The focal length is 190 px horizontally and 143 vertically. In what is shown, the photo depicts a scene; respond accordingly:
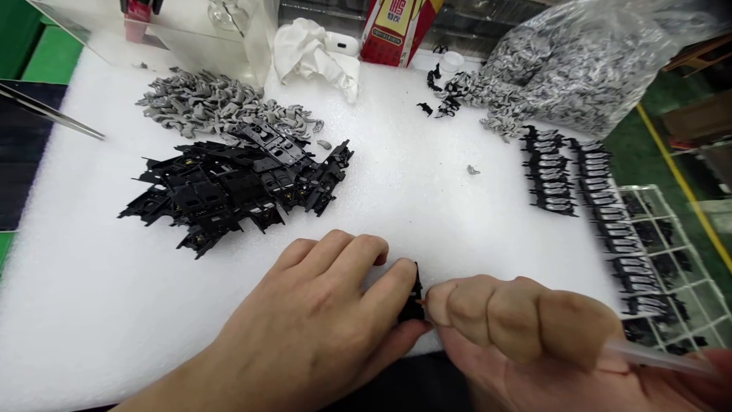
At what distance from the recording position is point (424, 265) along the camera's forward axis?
0.18 m

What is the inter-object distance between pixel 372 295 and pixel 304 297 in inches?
1.51

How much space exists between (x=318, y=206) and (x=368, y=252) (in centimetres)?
6.7

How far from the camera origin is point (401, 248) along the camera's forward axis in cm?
17.6

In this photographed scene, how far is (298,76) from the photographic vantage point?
7.35 inches

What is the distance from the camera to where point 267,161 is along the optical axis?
0.14m

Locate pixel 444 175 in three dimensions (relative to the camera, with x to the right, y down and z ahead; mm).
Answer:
(82, -43, 206)

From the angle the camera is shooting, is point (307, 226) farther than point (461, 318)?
Yes

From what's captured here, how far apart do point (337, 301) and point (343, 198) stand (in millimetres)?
106

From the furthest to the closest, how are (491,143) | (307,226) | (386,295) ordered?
(491,143) → (307,226) → (386,295)

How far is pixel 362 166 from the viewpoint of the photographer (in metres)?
0.19

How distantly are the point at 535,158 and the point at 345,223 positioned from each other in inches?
9.62

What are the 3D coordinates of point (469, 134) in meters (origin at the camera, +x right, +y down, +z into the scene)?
(0.120, -0.111, 0.228)

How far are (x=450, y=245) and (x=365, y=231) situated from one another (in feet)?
0.28

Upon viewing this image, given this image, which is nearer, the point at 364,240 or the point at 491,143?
the point at 364,240

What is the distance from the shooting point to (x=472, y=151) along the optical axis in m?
0.22

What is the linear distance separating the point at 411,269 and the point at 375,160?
134 millimetres

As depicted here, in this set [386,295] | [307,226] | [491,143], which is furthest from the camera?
[491,143]

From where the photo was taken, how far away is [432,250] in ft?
0.60

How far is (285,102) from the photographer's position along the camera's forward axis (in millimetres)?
181

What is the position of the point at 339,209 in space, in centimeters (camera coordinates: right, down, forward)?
(-2.5, 0.4, 17.2)

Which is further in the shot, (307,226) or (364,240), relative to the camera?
(307,226)

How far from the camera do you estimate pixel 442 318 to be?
0.427 ft
